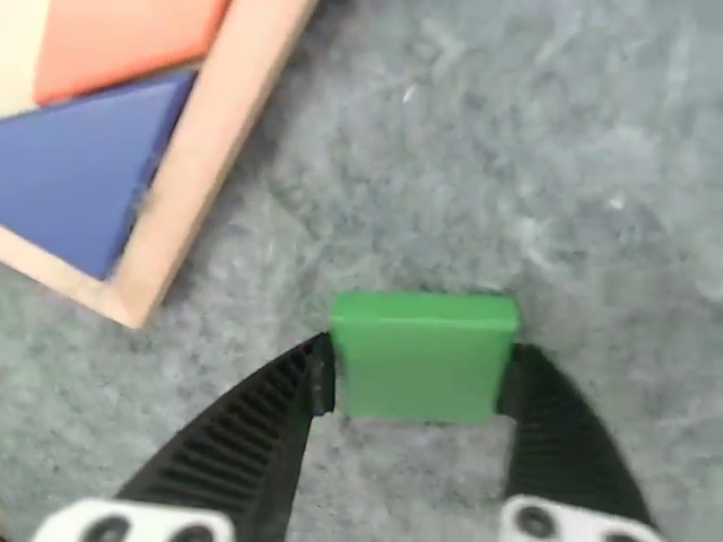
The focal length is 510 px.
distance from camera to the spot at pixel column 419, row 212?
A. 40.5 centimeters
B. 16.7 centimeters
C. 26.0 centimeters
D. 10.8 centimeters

D

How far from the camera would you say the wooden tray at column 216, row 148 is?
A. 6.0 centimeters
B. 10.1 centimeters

B

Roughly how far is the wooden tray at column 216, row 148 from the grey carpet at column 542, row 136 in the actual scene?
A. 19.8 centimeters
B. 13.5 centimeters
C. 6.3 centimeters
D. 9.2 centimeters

C

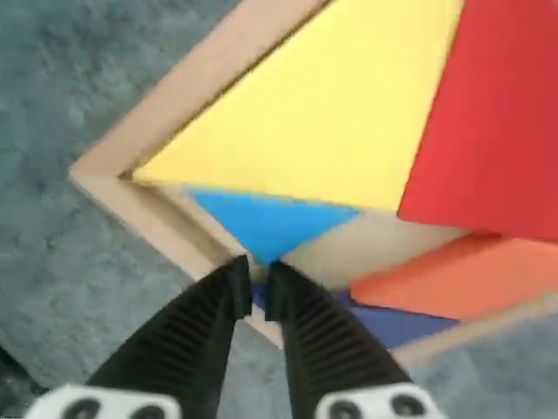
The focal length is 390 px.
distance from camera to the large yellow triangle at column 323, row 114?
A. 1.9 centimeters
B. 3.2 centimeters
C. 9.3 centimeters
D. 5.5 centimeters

C

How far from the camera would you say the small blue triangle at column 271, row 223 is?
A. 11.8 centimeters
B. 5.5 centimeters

A

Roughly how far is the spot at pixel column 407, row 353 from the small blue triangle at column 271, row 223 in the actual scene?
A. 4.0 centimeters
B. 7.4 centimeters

B

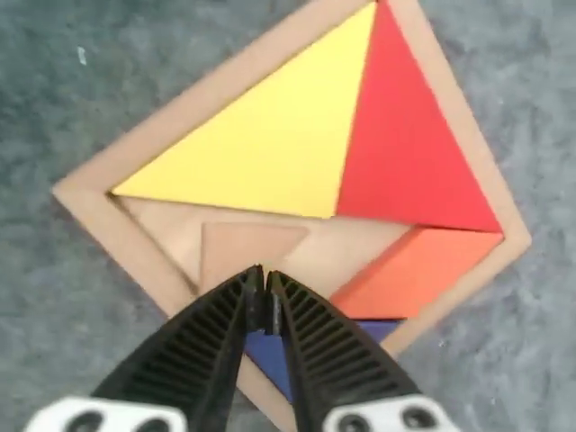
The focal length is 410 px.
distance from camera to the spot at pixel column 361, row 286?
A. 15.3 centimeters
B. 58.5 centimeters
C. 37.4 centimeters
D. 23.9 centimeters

A

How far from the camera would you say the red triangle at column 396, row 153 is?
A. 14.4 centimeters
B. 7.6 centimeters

A

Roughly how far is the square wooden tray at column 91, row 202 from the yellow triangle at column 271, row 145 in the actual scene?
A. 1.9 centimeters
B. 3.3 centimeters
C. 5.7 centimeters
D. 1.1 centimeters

C

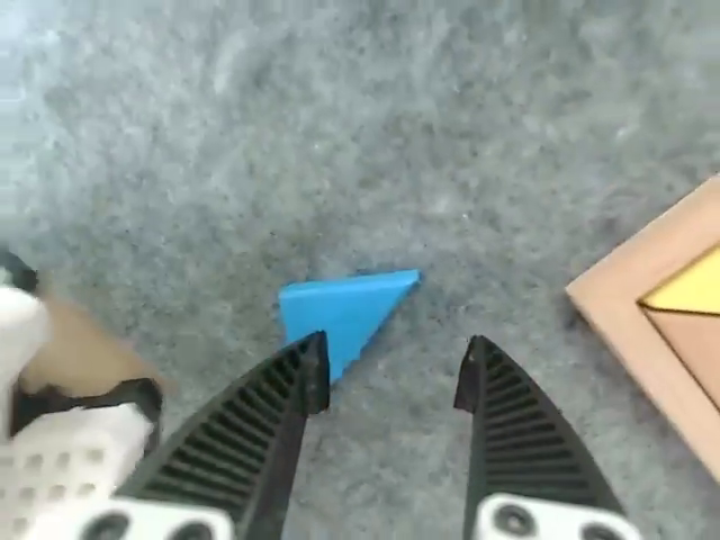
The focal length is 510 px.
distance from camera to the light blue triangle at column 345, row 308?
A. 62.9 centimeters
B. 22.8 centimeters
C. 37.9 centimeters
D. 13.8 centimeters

D

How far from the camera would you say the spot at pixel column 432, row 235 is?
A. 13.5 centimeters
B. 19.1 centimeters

A

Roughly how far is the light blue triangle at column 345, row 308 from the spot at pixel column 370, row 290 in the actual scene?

0.9 centimeters

